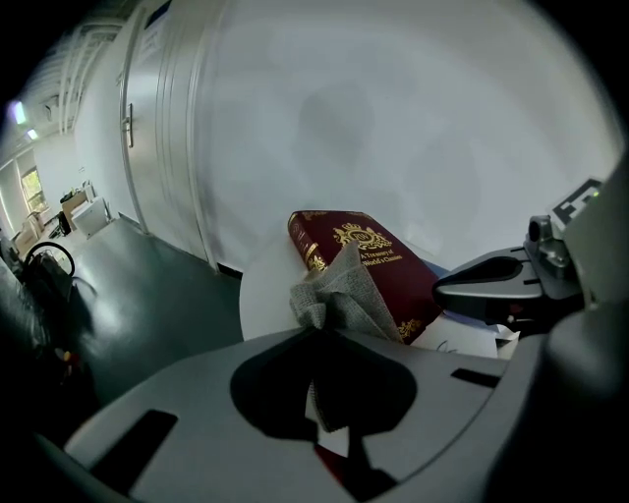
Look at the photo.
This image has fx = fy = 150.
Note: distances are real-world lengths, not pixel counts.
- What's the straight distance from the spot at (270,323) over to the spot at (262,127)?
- About 58.6 cm.
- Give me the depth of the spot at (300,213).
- Somewhere near 22.9 cm.
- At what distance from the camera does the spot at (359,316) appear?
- Depth: 11.2 cm.
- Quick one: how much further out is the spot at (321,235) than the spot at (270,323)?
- Roughly 6.6 cm farther from the camera.
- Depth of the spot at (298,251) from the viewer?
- Maybe 21.4 cm.
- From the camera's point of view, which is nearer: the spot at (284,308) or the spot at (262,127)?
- The spot at (284,308) is closest.
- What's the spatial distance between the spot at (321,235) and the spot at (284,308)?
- Around 10.4 cm, point to point.
